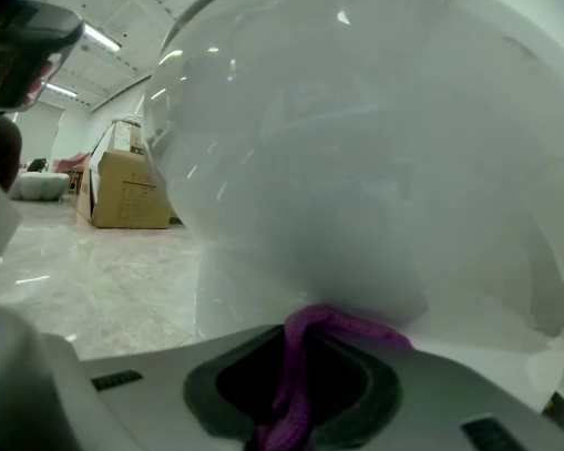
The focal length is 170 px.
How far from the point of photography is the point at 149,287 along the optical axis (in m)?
0.40

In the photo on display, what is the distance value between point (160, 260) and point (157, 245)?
23.9 cm

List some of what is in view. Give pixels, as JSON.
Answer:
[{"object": "curved white bowl wall", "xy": [377, 182]}, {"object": "purple cloth", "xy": [291, 402]}]

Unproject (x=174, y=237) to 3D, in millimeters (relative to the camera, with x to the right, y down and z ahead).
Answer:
(-728, 70, 1035)

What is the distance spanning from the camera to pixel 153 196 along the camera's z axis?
1.04 metres

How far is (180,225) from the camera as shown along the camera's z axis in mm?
1514

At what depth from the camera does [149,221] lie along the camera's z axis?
3.477 ft

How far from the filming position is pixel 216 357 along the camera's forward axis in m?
0.06

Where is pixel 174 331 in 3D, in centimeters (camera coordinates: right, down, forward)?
(-22.9, 21.5, 27.8)

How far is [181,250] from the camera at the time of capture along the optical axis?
812mm

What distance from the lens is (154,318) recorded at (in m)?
0.29

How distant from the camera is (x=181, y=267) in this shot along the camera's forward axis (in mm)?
609
